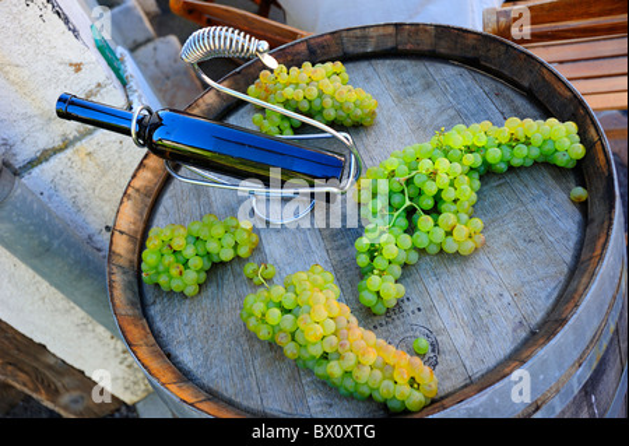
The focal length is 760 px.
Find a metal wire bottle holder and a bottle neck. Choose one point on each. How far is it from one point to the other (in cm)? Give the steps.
Metal wire bottle holder: pixel (255, 49), depth ≈ 77.2 cm
Bottle neck: pixel (94, 113), depth ≈ 76.7 cm
Gap across the image ≈ 17.4 cm
Depth gap = 77.2 − 76.7 = 0.5 cm
Total distance = √(gap across the image² + depth gap²) = √(17.4² + 0.5²) = 17.4 cm
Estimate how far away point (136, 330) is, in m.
0.828
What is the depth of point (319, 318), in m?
0.745
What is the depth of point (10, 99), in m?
0.951
